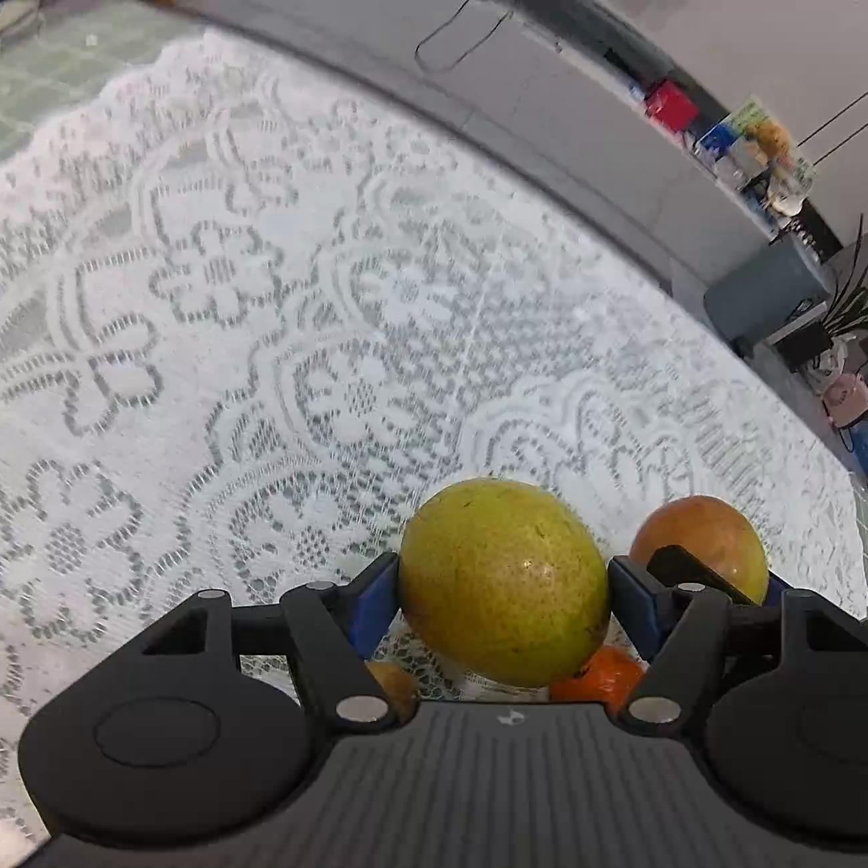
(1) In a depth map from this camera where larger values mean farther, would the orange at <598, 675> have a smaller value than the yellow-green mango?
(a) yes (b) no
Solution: (b)
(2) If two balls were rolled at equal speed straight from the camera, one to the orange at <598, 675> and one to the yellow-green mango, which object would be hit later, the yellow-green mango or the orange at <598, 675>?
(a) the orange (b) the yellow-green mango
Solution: (a)
